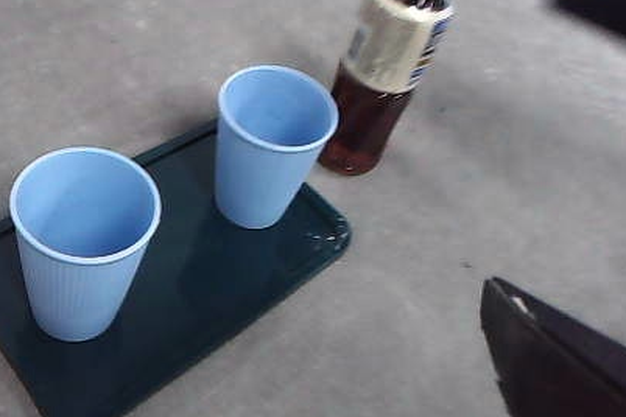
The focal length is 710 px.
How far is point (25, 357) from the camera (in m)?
0.447
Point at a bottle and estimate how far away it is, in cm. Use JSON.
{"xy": [405, 14], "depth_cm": 47.2}
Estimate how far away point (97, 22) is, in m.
0.702
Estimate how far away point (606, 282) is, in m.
0.588
